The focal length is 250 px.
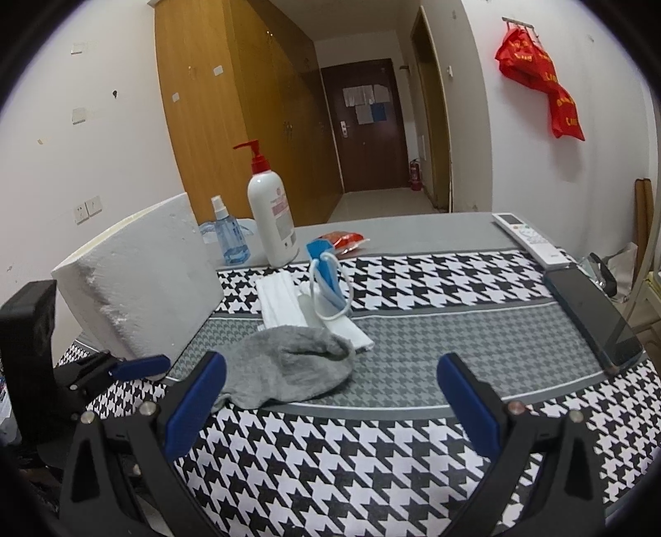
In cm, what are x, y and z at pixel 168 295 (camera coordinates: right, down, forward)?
(-18.3, 1.7, 24.2)

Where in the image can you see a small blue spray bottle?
[229,237]

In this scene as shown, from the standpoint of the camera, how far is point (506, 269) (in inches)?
10.72

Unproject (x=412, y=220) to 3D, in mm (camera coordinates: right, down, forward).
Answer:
(153, -114, 454)

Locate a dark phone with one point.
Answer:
(591,318)

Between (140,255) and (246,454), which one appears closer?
(246,454)

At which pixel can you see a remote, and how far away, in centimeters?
[529, 239], 28.5 centimeters

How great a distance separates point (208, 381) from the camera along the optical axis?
89 mm

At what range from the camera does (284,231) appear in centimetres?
37.6

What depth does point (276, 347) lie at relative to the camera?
20.8cm

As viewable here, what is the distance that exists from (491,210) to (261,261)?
1.20 metres

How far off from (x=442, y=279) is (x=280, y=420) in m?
0.23

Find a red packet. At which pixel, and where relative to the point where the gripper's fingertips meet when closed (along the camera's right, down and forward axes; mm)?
[345, 239], offset (20, -98, 242)

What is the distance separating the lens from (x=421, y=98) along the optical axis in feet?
6.97

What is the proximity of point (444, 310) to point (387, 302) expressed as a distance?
6.3cm

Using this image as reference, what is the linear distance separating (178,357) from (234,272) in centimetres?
19.4

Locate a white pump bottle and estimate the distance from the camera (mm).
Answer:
(271, 222), 352 mm

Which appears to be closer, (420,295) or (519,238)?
(420,295)

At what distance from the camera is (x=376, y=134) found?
3.19 m

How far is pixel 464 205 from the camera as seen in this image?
1.54 meters

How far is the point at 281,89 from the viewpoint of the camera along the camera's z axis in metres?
1.59
